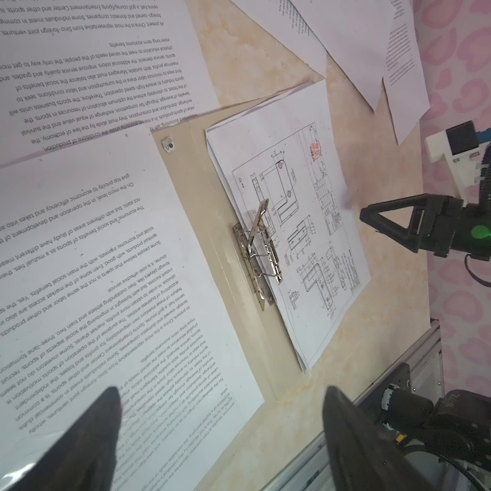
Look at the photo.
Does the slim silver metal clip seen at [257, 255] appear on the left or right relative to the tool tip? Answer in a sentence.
The side of the gripper that the slim silver metal clip seen at [257, 255] is on is the right.
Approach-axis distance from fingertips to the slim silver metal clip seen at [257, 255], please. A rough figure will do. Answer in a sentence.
Looking down the gripper's axis, the fingertips are behind the slim silver metal clip seen at [257, 255] by 206 millimeters.
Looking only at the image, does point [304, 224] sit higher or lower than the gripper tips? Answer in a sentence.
In the image, point [304, 224] appears higher than the gripper tips.
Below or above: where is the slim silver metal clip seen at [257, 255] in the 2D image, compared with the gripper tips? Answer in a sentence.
In the 2D image, the slim silver metal clip seen at [257, 255] is above the gripper tips.
